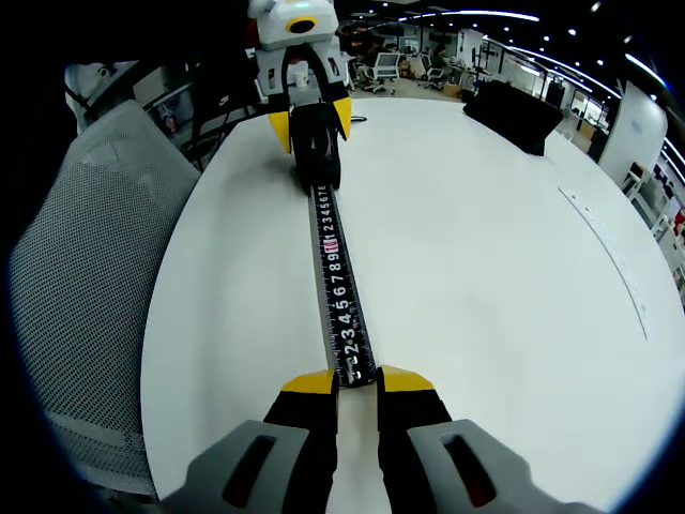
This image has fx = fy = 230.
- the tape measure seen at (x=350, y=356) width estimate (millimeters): 25
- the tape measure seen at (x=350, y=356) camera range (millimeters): 124
